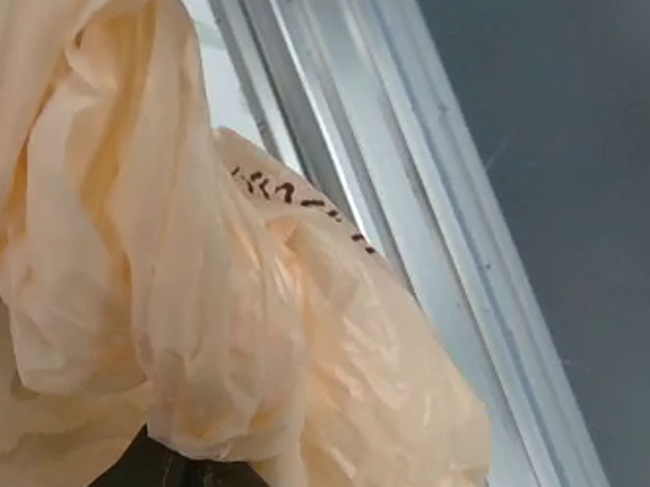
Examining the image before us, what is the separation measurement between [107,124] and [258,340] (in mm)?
31

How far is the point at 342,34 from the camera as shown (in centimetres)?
39.7

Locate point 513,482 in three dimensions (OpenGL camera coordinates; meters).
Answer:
(0.089, -0.114, -0.370)

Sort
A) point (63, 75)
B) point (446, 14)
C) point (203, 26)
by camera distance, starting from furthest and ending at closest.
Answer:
point (446, 14)
point (203, 26)
point (63, 75)

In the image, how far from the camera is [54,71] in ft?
0.252

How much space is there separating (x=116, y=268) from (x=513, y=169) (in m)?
0.367

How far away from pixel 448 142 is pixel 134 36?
0.340 meters

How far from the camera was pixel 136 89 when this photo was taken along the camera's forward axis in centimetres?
8.2

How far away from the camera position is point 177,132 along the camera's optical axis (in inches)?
3.26

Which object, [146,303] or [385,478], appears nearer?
[146,303]

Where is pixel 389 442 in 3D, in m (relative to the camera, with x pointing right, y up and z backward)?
(0.011, -0.034, -0.129)

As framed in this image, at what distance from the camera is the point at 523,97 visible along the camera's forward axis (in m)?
0.449

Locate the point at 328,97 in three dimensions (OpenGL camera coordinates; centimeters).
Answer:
(0.1, 7.1, -38.3)

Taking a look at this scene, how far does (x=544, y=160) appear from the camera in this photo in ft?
1.454

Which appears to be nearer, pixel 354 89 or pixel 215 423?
pixel 215 423

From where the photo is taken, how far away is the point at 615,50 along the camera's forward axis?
1.659 ft

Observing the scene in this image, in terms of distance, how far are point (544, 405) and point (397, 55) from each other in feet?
0.633

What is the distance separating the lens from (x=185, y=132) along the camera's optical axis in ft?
0.274

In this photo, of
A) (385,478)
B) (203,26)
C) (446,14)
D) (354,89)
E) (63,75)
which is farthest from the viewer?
(446,14)

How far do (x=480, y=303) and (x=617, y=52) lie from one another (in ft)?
0.709

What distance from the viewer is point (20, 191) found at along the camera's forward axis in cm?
8.0

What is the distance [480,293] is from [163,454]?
301mm

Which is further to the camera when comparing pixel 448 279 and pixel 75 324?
pixel 448 279
